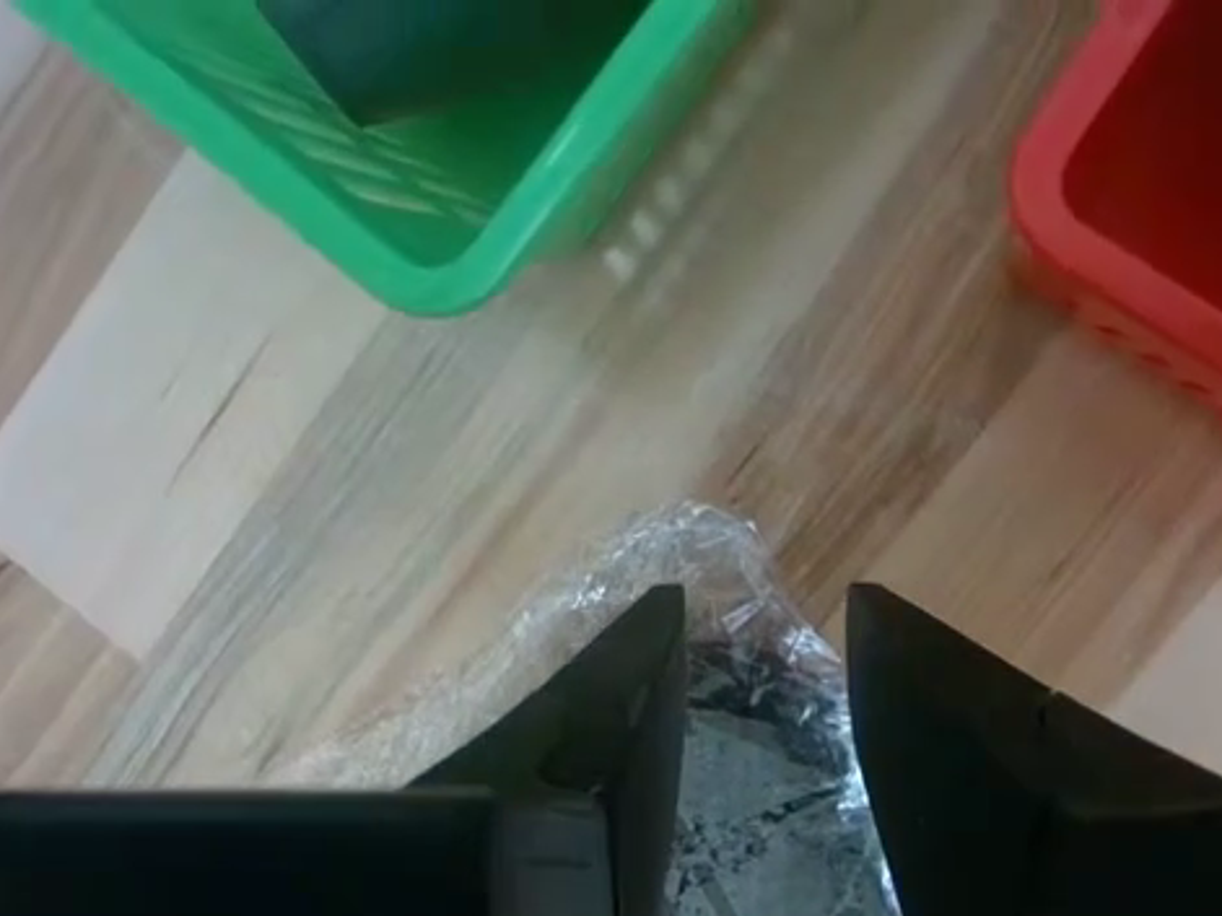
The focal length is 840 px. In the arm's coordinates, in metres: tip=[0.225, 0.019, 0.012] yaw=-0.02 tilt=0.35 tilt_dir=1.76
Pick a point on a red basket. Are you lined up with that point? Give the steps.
Red basket: at (1158, 216)
Spot straight below the gripper: (777, 593)
Gap right in the picture: about 0.059 m
Gap up in the picture: about 0.058 m
Picture right, in the arm's axes = (cos(yaw), sin(yaw)) = (cos(-0.02), sin(-0.02)) = (1.000, -0.020)
Picture up, in the arm's axes = (-sin(yaw), cos(yaw)) = (0.020, 1.000)
Move = gap right * picture right + gap up * picture up = 0.059 * (1.000, -0.020) + 0.058 * (0.020, 1.000) = (0.060, 0.057) m
Target = tip + move = (0.225, 0.019) + (0.060, 0.057) = (0.285, 0.076) m
Distance to move = sqrt(0.060^2 + 0.057^2) = 0.083 m
Lined up (within 0.02 m)? 0.083 >= 0.02, so no
